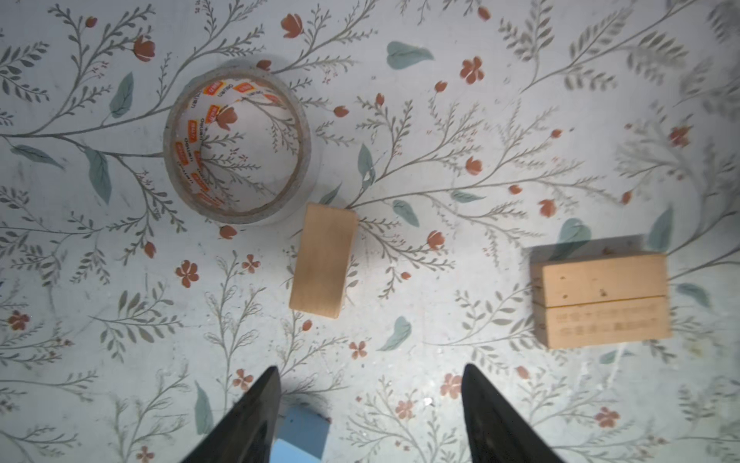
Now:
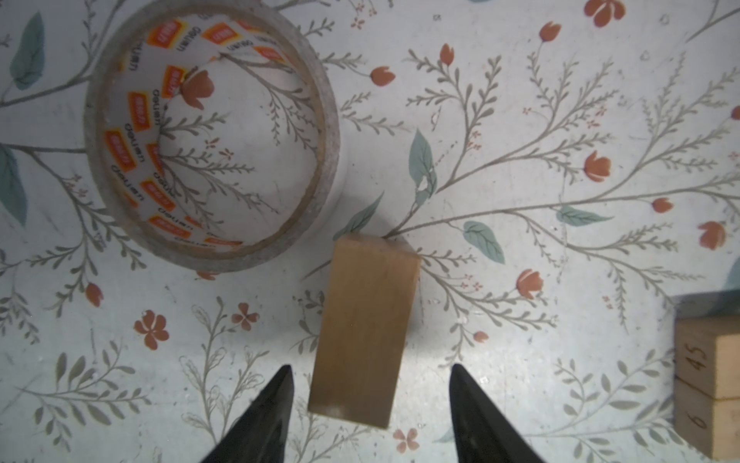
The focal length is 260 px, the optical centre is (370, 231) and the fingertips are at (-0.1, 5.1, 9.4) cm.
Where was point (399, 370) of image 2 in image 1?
[345, 282]
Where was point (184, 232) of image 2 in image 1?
[215, 203]
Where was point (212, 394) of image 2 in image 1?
[226, 319]
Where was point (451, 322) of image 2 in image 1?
[386, 266]
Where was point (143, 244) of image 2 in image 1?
[193, 207]
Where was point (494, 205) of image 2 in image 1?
[411, 189]
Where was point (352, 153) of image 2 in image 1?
[322, 157]
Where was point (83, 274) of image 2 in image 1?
[144, 235]
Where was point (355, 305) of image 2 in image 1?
[318, 241]
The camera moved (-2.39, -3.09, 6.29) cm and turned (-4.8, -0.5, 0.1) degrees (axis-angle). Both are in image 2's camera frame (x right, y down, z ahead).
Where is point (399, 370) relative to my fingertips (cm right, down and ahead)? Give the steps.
In image 1: (345, 282)
Lens distortion: small
Without the rotation = (345, 282) rotated by (4.8, 0.5, -0.1) degrees = (348, 260)
Disparity in y = 260 - 370 = -110 px
Pixels from centre = 260 - 231 = 29 px
Depth = (focal length * move down - pixels from centre * move ahead) / disparity = (260 * (-3.09) - 29 * 6.29) / (-110) = (-803.4 - 182.41) / (-110) = -985.81 / (-110) = 9.0 cm
Right of the camera: about 1.0 cm
Down from the camera: about 4.4 cm
From the fingertips = (right, down, depth) - fingertips = (1.0, 4.4, 9.0) - (-0.1, 5.1, 9.4) = (1.1, -0.7, -0.4) cm
Would the fingertips close on that exact spot? yes
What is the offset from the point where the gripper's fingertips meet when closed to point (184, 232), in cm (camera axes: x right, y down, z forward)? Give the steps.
In image 1: (215, 203)
Lens distortion: small
Without the rotation = (215, 203) rotated by (4.8, 0.5, -0.1) degrees = (216, 181)
Disparity in y = 181 - 232 = -51 px
Pixels from centre = 181 - 231 = -50 px
Depth = (focal length * move down - pixels from centre * move ahead) / disparity = (260 * (-3.09) - (-50) * 6.29) / (-51) = (-803.4 - (-314.5)) / (-51) = -488.9 / (-51) = 9.6 cm
Right of the camera = (x - centre x) * depth / focal length = (184 - 370) * 9.6 / 260 = -6.9 cm
Down from the camera = (y - centre y) * depth / focal length = (232 - 231) * 9.6 / 260 = 0.0 cm
From the fingertips = (right, down, depth) - fingertips = (-6.9, 0.0, 9.6) - (-0.1, 5.1, 9.4) = (-6.8, -5.1, 0.2) cm
Would the fingertips close on that exact spot? no
